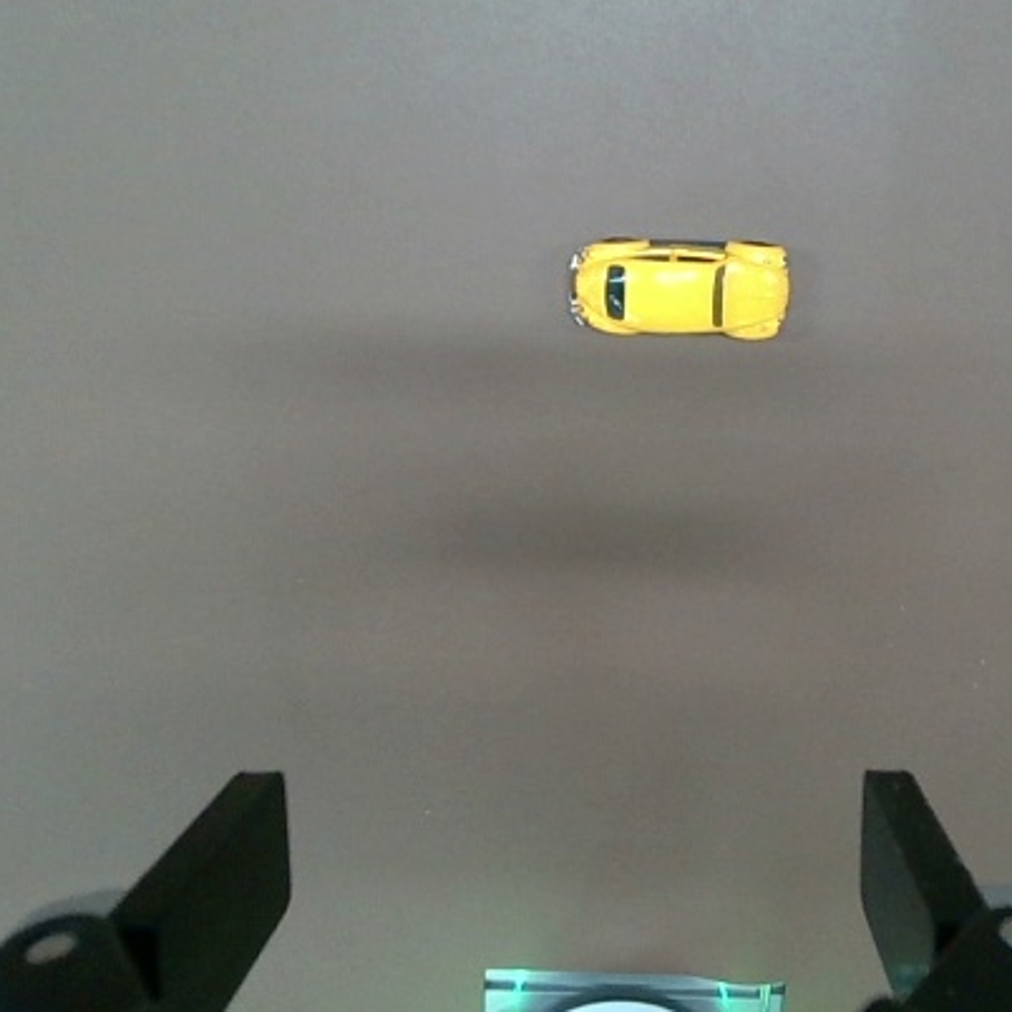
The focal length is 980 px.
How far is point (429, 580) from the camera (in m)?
0.542
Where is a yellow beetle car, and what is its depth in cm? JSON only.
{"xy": [635, 288], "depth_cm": 46.8}
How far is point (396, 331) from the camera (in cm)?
50.3
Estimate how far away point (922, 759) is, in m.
0.581
